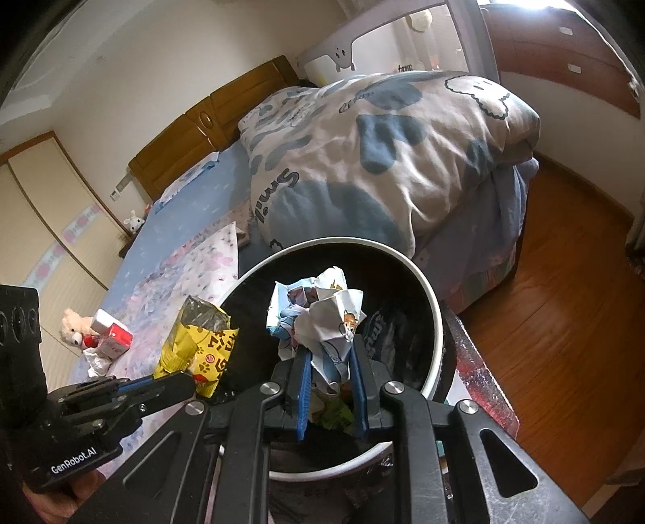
What's the 3D distance pixel (148, 110) to pixel (130, 213)?
about 109 cm

What's the 3D distance pixel (428, 169) to pixel (295, 334)?
about 29 cm

What's the 3D distance pixel (225, 250) to pixel (501, 380)?
about 76 cm

